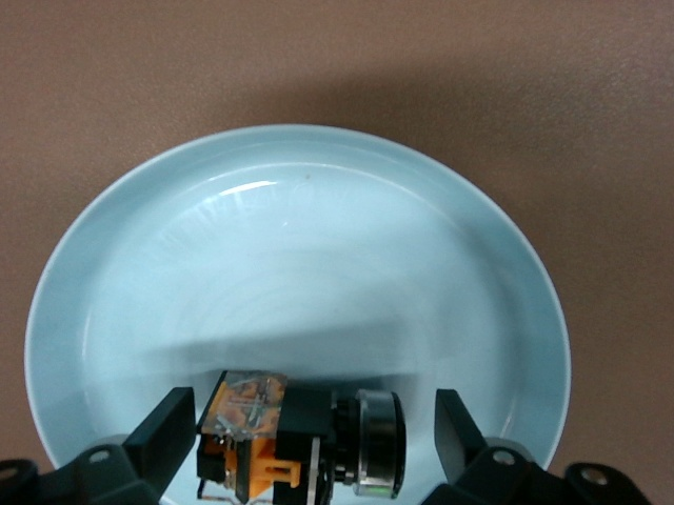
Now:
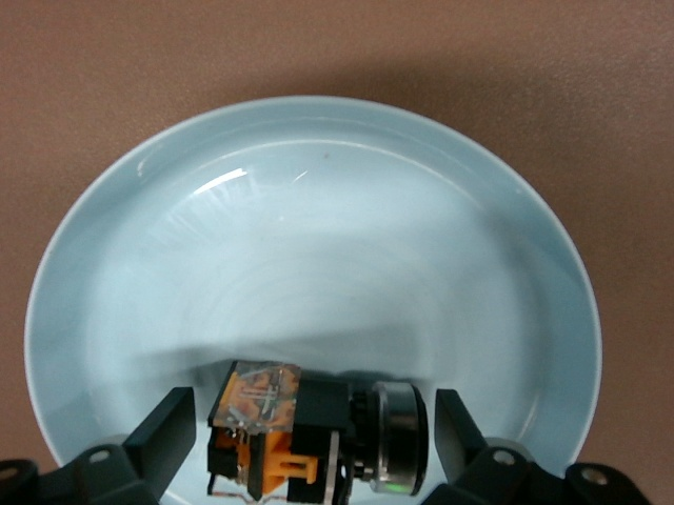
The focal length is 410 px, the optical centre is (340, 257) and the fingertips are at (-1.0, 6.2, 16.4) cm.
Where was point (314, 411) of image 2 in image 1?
[298, 418]
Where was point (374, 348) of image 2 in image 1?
[357, 354]
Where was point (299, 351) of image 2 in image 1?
[287, 358]
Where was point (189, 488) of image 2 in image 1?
[180, 492]
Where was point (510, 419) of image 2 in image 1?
[490, 419]
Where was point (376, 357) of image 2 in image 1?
[359, 362]
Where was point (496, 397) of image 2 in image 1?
[476, 398]
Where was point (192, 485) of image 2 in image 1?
[183, 489]
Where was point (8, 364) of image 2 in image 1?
[9, 371]
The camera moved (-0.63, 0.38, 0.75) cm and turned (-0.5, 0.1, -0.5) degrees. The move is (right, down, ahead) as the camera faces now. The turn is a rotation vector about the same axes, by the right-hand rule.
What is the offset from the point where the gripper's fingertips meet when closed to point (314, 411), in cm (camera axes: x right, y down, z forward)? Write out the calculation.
Match in image 1: (298, 418)
Lens distortion: small
With the camera's turn undone = (298, 418) rotated by (0.5, -0.1, 0.5) degrees = (296, 414)
Parallax in x = 296 - 314 = -18 px
Pixels from centre = 296 - 340 = -44 px
Depth = (focal length * move right - pixels from centre * move ahead) / parallax = (410 * (-0.63) - (-44) * 0.75) / (-18) = (-258.3 - (-33)) / (-18) = -225.3 / (-18) = 12.5 cm
Right of the camera = (x - centre x) * depth / focal length = (314 - 340) * 12.5 / 410 = -0.8 cm
Down from the camera = (y - centre y) * depth / focal length = (411 - 257) * 12.5 / 410 = 4.7 cm
From the fingertips = (right, down, depth) - fingertips = (-0.8, 4.7, 12.5) - (-1.0, 6.2, 16.4) = (0.2, -1.5, -3.9) cm
If I closed now, would that point be between the fingertips? no
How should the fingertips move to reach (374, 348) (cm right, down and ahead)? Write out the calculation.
Match in image 1: (357, 354)
Lens distortion: small
With the camera's turn undone = (357, 354) rotated by (0.5, -0.1, 0.5) degrees = (355, 350)
Parallax in x = 355 - 374 = -19 px
Pixels from centre = 355 - 340 = 15 px
Depth = (focal length * move right - pixels from centre * move ahead) / parallax = (410 * (-0.63) - 15 * 0.75) / (-19) = (-258.3 - 11.25) / (-19) = -269.55 / (-19) = 14.2 cm
Right of the camera = (x - centre x) * depth / focal length = (374 - 340) * 14.2 / 410 = 1.2 cm
Down from the camera = (y - centre y) * depth / focal length = (348 - 257) * 14.2 / 410 = 3.2 cm
From the fingertips = (right, down, depth) - fingertips = (1.2, 3.2, 14.2) - (-1.0, 6.2, 16.4) = (2.2, -3.0, -2.2) cm
If I closed now, would that point be between the fingertips? no
